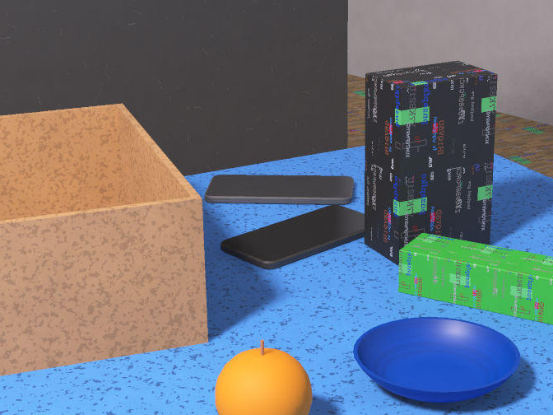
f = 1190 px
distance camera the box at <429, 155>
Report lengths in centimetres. Measured from the camera, the box at <429, 155> is 105.0 cm away.
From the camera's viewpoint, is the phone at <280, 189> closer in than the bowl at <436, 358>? No.
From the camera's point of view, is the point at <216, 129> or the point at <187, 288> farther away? Of the two, the point at <187, 288> and the point at <216, 129>, the farther is the point at <216, 129>.
